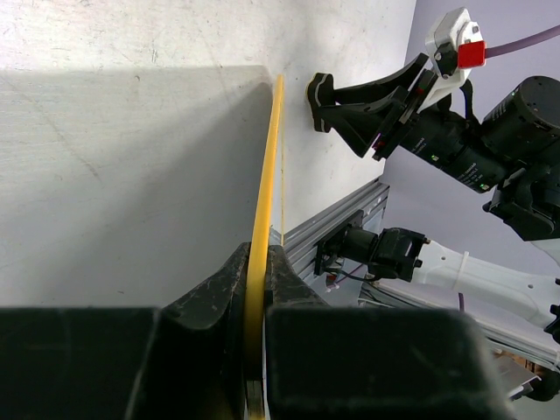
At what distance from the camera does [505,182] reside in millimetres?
346

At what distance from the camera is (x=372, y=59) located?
56.3cm

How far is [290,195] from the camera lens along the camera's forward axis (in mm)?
449

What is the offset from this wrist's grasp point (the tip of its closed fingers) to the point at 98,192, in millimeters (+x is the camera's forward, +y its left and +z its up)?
(71, 108, 30)

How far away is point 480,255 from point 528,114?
0.621m

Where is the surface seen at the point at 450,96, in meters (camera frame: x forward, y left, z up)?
(0.338, -0.175, 0.116)

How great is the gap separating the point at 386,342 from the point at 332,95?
435 mm

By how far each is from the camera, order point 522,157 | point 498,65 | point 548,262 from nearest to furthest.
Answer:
1. point 522,157
2. point 498,65
3. point 548,262

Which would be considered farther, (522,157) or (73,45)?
(522,157)

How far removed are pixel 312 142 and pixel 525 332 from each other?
666 millimetres

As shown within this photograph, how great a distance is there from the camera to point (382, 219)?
36.15 inches

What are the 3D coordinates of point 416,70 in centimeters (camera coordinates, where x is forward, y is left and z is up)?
(34.7, -14.5, 14.5)

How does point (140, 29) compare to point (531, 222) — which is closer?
point (140, 29)

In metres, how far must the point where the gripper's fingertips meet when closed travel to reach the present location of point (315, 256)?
0.455

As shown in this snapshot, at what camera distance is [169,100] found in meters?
0.247

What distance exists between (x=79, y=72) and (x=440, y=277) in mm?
543

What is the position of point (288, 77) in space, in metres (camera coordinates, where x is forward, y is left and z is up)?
(0.369, -0.016, 0.146)

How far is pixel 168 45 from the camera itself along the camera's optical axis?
0.234m

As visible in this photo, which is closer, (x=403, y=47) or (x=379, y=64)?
(x=379, y=64)

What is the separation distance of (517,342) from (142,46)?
2.938 feet

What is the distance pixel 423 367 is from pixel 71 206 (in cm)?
22.5

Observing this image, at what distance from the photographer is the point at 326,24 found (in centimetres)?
40.9

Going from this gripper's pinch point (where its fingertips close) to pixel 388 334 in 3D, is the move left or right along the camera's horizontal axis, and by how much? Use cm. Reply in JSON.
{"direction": "right", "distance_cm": 1.6}

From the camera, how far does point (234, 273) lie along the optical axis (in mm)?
105

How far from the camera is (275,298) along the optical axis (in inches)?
3.37

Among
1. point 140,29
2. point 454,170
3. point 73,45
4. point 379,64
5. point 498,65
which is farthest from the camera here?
point 498,65

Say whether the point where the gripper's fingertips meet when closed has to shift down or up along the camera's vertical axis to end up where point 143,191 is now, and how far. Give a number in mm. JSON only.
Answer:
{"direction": "up", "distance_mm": 33}
